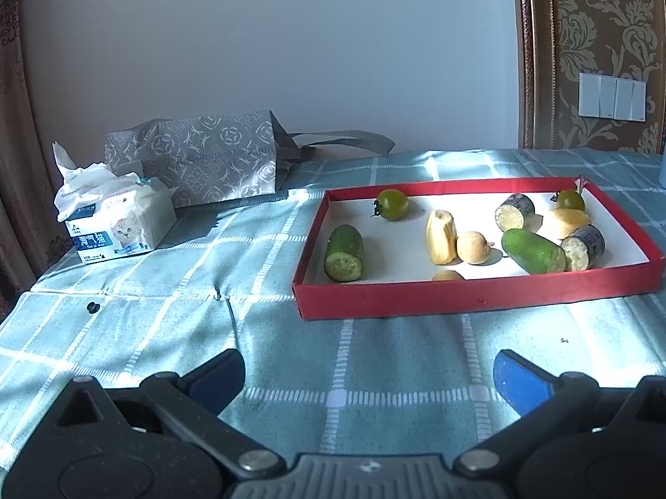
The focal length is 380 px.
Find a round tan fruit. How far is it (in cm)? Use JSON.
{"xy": [473, 248], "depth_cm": 31.6}
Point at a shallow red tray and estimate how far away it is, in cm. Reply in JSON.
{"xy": [478, 296], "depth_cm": 26.7}
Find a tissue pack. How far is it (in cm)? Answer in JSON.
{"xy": [119, 225], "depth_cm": 38.6}
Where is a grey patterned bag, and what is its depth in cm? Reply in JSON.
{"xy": [200, 162], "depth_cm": 48.9}
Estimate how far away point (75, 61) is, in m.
0.654
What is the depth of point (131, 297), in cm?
33.6
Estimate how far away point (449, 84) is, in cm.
69.4
